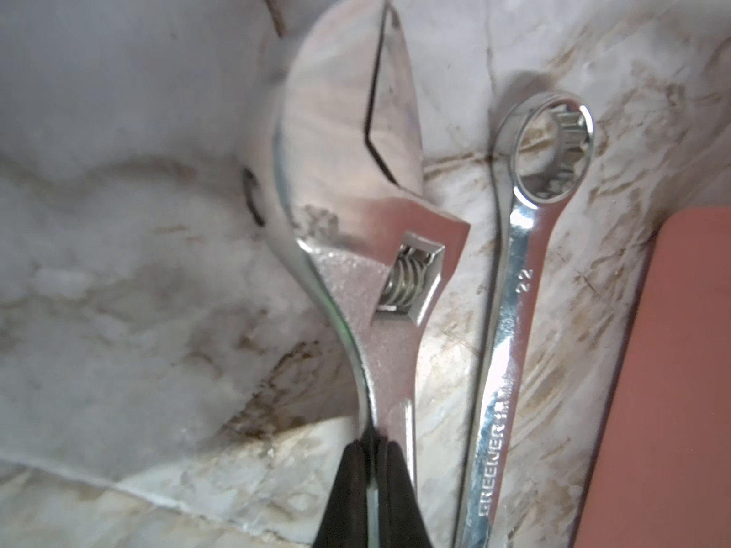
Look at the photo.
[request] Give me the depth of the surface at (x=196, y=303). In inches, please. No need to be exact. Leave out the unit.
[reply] 3
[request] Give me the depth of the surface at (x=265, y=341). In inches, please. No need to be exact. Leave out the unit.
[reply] 4
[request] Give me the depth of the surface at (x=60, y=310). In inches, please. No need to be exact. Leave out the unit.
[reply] 3
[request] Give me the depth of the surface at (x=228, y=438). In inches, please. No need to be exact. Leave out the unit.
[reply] 4
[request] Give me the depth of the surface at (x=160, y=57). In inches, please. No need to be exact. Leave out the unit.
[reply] 3
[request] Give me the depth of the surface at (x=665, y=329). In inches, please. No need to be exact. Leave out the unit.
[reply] 5
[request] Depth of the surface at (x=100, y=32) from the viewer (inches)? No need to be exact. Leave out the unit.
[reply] 3
